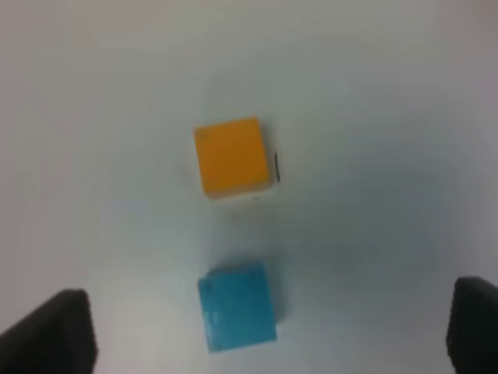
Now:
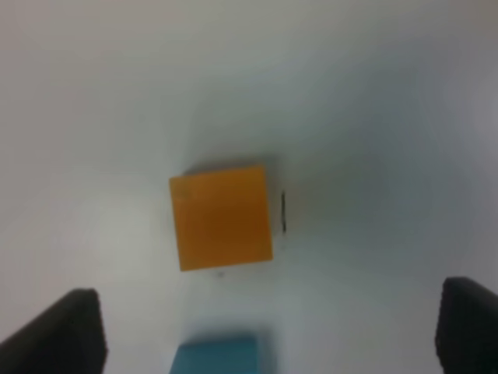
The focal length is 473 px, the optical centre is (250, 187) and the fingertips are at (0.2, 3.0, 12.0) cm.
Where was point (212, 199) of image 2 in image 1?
[223, 140]
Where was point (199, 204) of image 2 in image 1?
[215, 144]
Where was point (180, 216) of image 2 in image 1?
[201, 153]
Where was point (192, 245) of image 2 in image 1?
[211, 172]
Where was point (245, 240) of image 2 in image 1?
[249, 167]
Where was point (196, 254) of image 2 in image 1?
[214, 178]
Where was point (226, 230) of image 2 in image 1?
[234, 161]
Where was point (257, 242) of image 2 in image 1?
[258, 168]
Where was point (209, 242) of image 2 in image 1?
[223, 170]
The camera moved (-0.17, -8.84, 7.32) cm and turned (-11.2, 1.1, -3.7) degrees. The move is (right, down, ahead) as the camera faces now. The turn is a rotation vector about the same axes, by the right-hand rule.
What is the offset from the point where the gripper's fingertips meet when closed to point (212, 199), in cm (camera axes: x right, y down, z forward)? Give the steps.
Same point in image 1: (223, 140)
Lens distortion: small
Corrected for the turn = (223, 140) rotated by (11.2, -1.1, 3.7) degrees = (219, 41)
Shift in y = 41 - 199 = -158 px
Pixels from centre = 41 - 187 = -146 px
Depth = (focal length × move down - pixels from centre × move ahead) / shift = (473 × (-8.84) - (-146) × 7.32) / (-158) = (-4181.32 - (-1068.72)) / (-158) = -3112.6 / (-158) = 19.7 cm
Right of the camera = (x - centre x) × depth / focal length = (212 - 250) × 19.7 / 473 = -1.6 cm
Down from the camera = (y - centre y) × depth / focal length = (199 - 187) × 19.7 / 473 = 0.5 cm
Offset = (right, down, depth) - fingertips = (-1.6, 0.5, 19.7) - (0.2, 3.0, 12.0) = (-1.8, -2.5, 7.7) cm
If I closed now, would that point be between the fingertips? no
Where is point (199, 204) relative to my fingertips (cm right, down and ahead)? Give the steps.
Same point in image 1: (215, 144)
Lens distortion: small
Corrected for the turn = (215, 144) rotated by (11.2, -1.1, 3.7) degrees = (210, 45)
Shift in y = 45 - 204 = -159 px
Pixels from centre = 45 - 187 = -142 px
Depth = (focal length × move down - pixels from centre × move ahead) / shift = (473 × (-8.84) - (-142) × 7.32) / (-159) = (-4181.32 - (-1039.44)) / (-159) = -3141.88 / (-159) = 19.8 cm
Right of the camera = (x - centre x) × depth / focal length = (199 - 250) × 19.8 / 473 = -2.1 cm
Down from the camera = (y - centre y) × depth / focal length = (204 - 187) × 19.8 / 473 = 0.7 cm
Offset = (right, down, depth) - fingertips = (-2.1, 0.7, 19.8) - (0.2, 3.0, 12.0) = (-2.3, -2.3, 7.8) cm
If I closed now, would that point be between the fingertips? no
